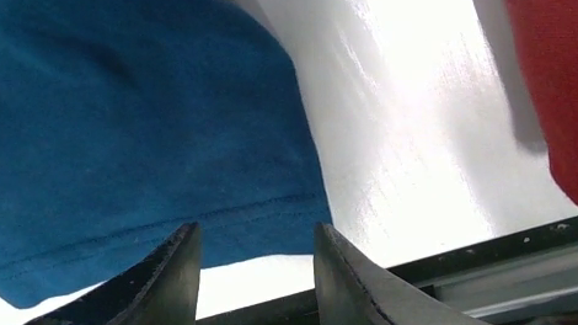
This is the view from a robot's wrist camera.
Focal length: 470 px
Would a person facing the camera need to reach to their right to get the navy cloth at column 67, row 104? yes
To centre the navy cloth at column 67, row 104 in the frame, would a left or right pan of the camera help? left
